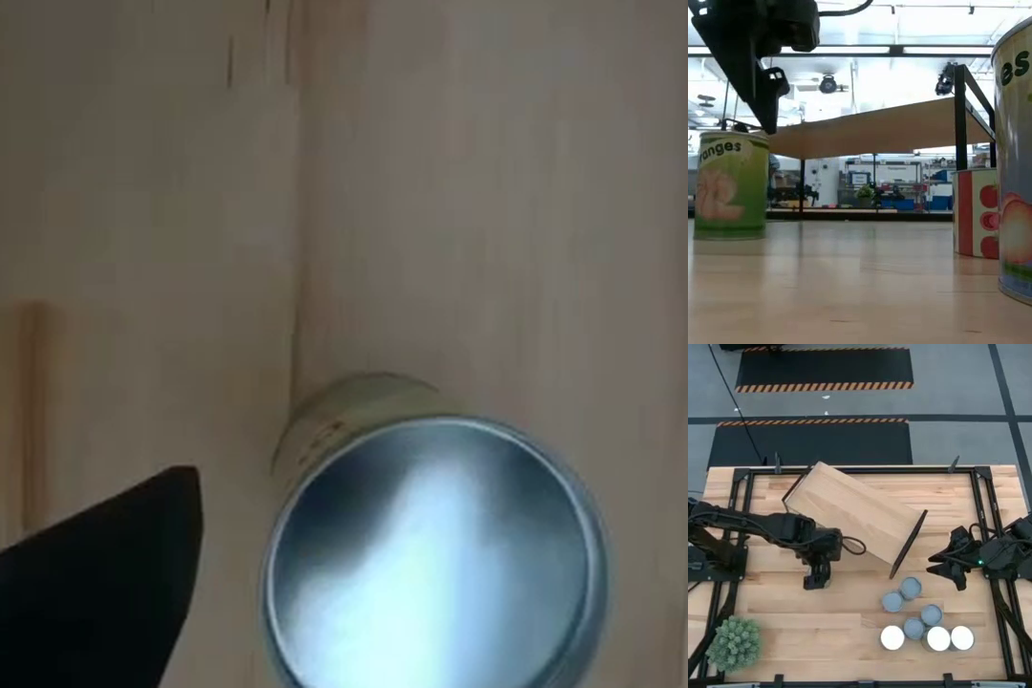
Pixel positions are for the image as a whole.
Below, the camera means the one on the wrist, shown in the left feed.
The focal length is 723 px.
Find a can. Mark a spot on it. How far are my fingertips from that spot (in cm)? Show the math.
Where the fingertips would meet: pixel (472, 511), depth ≈ 11.0 cm
Can: pixel (437, 584), depth ≈ 13.0 cm
Ahead = object depth - fingertip depth = 13.0 - 11.0 = 2.0 cm
Right of the fingertips ≈ -0.4 cm
Down from the fingertips ≈ 1.7 cm
Total distance = sqrt(ahead^2 + right^2 + down^2) = sqrt(2.0^2 + (-0.4)^2 + 1.7^2) = 2.7 cm
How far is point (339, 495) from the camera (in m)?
0.12
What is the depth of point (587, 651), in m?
0.14
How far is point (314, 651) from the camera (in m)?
0.13
